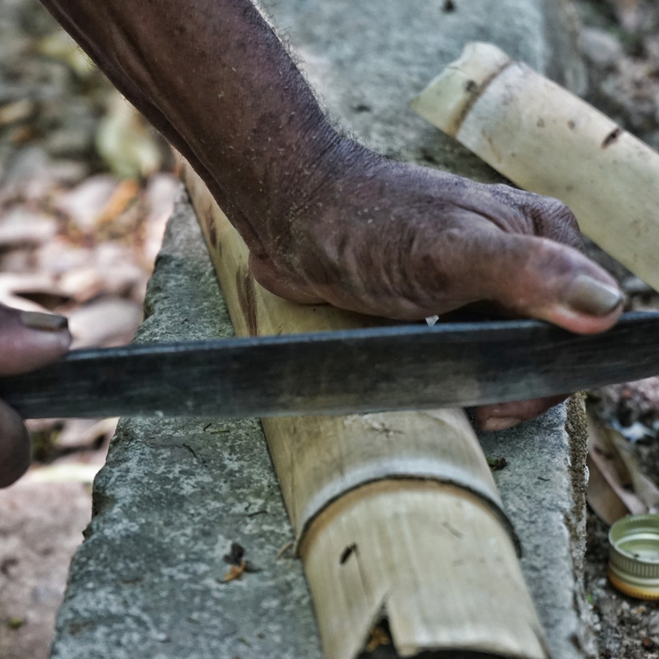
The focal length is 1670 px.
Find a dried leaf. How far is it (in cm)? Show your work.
Pixel: (616, 476)
Edges: (591, 417), (632, 513)
Apparent span = sqrt((632 - 591)**2 + (513 - 417)**2) = 104 px
Actual span ~ 3.7 cm
Distance = focal length * actual span / apparent span = 1670 * 3.7 / 104 = 59.4 cm
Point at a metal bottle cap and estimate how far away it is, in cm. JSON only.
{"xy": [650, 556], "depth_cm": 55.3}
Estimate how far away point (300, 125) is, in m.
0.522
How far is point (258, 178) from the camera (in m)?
0.519
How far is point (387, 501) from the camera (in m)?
0.454
